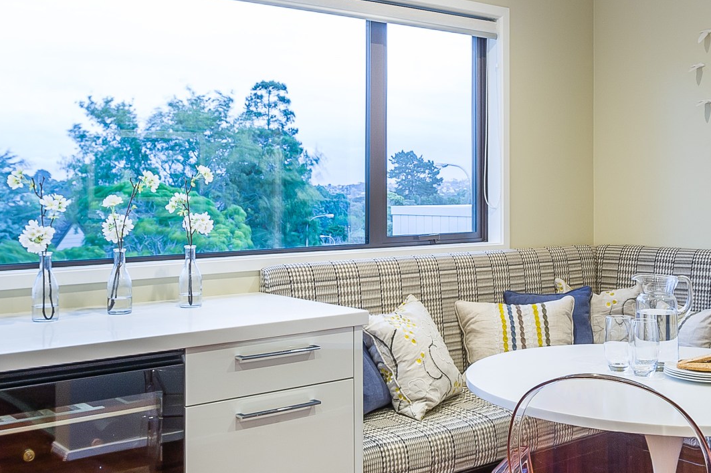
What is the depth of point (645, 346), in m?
2.262
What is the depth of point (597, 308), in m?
3.658
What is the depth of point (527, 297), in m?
3.580
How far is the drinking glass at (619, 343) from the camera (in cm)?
232.2
